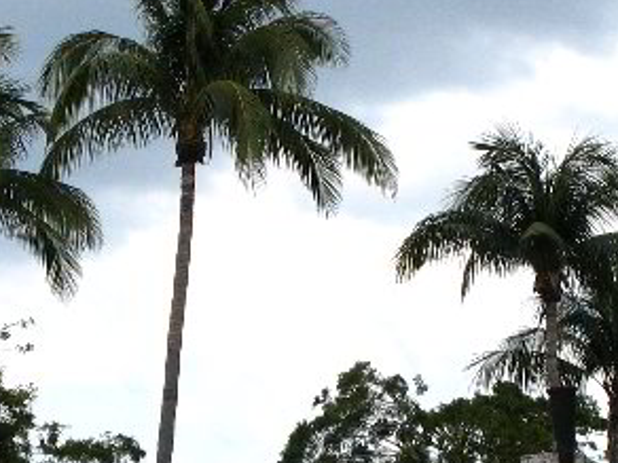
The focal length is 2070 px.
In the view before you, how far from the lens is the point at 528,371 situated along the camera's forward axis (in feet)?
132

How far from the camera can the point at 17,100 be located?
123 ft

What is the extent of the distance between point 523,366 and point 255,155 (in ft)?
30.0

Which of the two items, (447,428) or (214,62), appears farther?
(447,428)

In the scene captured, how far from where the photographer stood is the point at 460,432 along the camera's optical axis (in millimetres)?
61167

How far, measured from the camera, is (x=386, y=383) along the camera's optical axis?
63.3 metres

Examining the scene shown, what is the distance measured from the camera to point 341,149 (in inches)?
1413

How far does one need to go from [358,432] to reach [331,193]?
28.1 metres

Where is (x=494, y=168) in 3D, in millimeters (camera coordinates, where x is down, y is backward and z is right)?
(-1124, -37030, 3288)

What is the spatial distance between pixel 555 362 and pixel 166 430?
7.56 m

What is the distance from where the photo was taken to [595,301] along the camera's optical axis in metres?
40.7

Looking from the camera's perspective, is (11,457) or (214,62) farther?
(11,457)

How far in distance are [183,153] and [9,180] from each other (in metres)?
3.19

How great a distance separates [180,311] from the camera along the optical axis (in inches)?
1401

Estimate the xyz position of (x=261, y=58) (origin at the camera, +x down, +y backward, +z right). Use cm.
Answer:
(-295, -3547, -81)

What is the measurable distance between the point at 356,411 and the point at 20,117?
2744cm

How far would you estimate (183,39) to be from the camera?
35773 mm

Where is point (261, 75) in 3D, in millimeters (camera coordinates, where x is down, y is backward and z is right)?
(-2677, -35676, -817)

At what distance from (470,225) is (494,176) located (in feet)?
3.13

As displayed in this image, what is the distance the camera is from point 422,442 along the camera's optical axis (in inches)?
2442

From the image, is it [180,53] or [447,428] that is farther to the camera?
[447,428]
